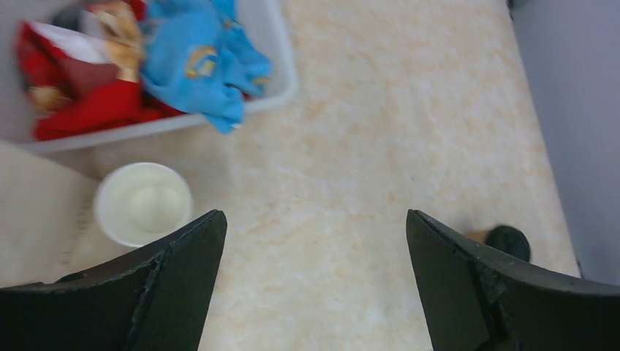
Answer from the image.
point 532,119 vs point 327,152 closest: Point 327,152.
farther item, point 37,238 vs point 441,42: Point 441,42.
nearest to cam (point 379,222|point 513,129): Point 379,222.
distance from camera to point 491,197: 64.2 centimetres.
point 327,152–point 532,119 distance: 51.3 centimetres.
